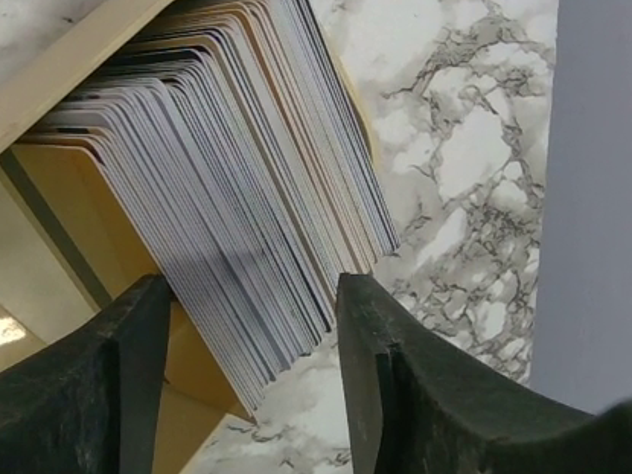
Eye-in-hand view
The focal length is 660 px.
1. Could you work out the distance between the surface at (8, 197) and the surface at (12, 354)? Answer in a sentence.
The surface at (12, 354) lies at a distance from the surface at (8, 197) of about 4.4cm.
2. Could you work out the distance between the surface at (151, 153) and the surface at (549, 328)? Answer in a sentence.
The surface at (549, 328) lies at a distance from the surface at (151, 153) of about 35.0cm.
3. Could you work out the distance between the surface at (171, 238) and the surface at (230, 390)? Answer in a sentence.
The surface at (230, 390) lies at a distance from the surface at (171, 238) of about 5.7cm.
4. How far off is the surface at (549, 328) from whoever took this picture? Answer in a sentence.
The depth of the surface at (549, 328) is 42.7cm.
